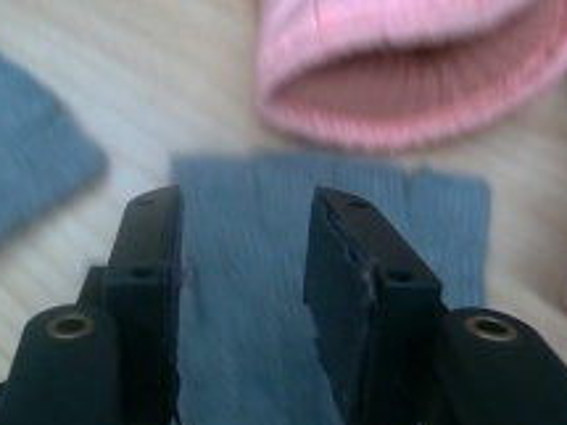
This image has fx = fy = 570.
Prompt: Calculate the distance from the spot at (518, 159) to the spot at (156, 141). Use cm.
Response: 11.7 cm

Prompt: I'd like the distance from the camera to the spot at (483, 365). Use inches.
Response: 2.7 in

